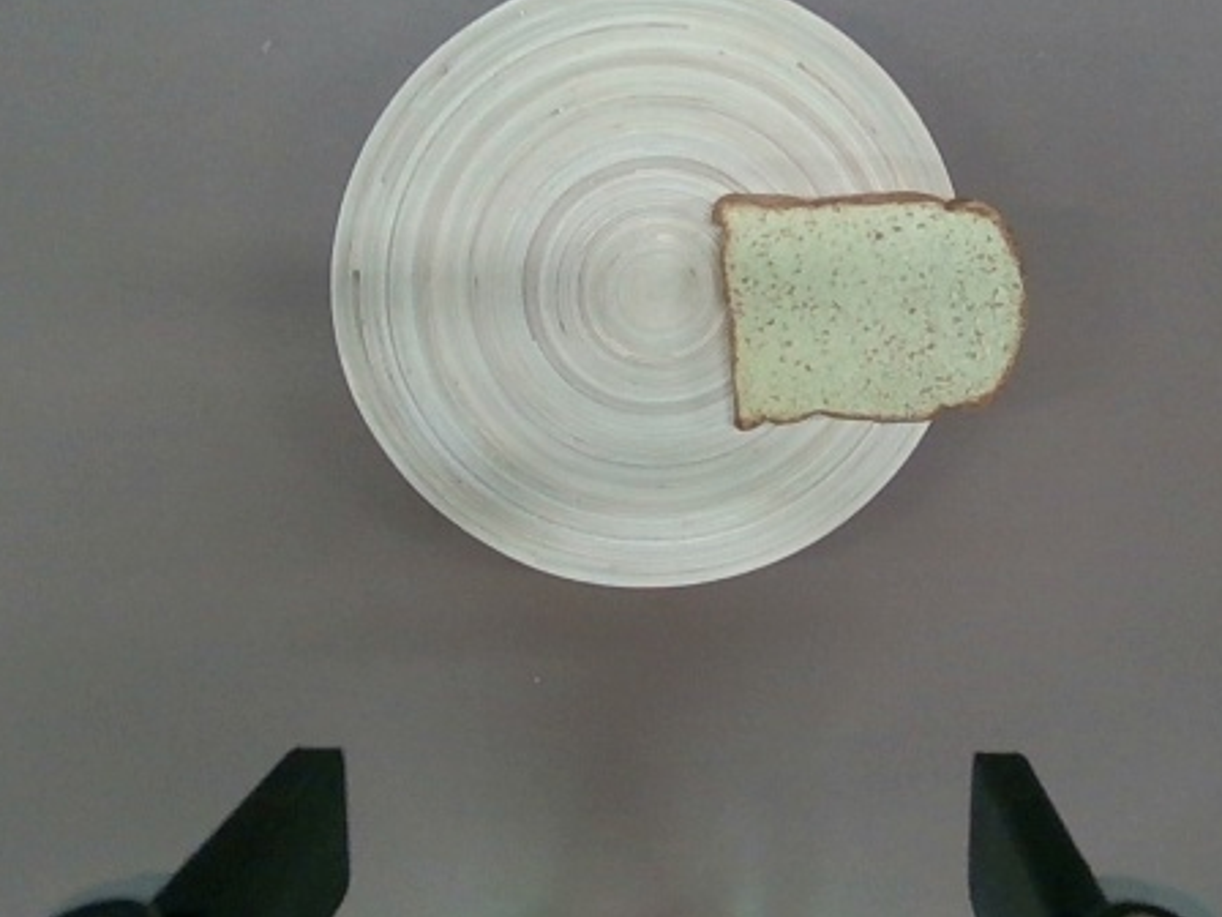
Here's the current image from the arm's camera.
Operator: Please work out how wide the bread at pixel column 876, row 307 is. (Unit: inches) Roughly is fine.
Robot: Something like 5 inches.
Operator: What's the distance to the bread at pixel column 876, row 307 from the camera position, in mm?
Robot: Close to 501 millimetres.
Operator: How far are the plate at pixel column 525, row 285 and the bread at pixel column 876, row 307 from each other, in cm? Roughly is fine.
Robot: 17 centimetres or so.
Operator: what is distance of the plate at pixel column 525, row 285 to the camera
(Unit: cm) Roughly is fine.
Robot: Maybe 52 centimetres.
